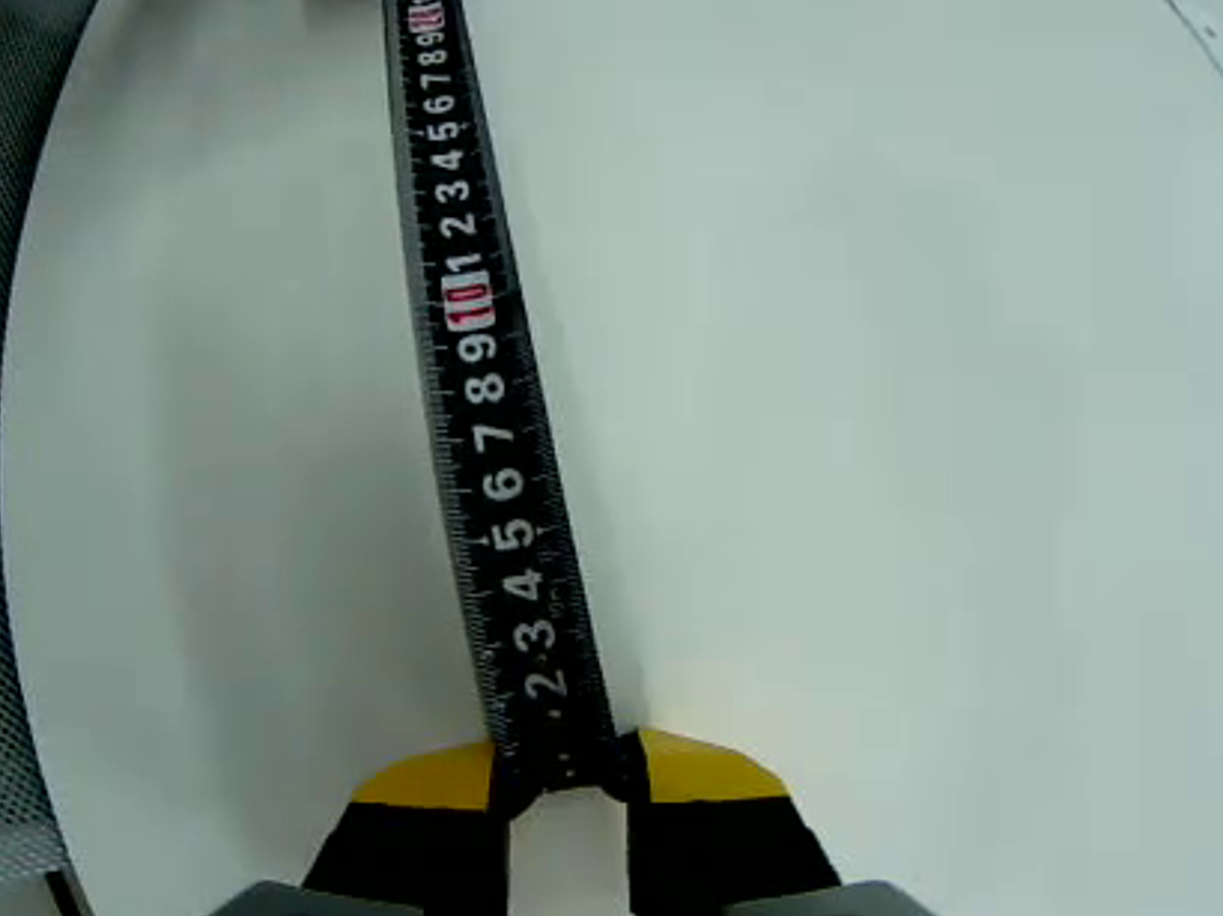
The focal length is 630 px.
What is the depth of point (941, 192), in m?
0.144
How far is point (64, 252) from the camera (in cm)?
16.3
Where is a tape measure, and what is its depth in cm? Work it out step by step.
Location: (496, 472)
Edges: (424, 395), (538, 372)
Apparent size = sqrt((538 - 424)^2 + (395 - 372)^2) = 116 px
Real size: about 2.4 cm
Distance = focal length * real size / apparent size = 630 * 2.4 / 116 = 13.0 cm
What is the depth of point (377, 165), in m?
0.156
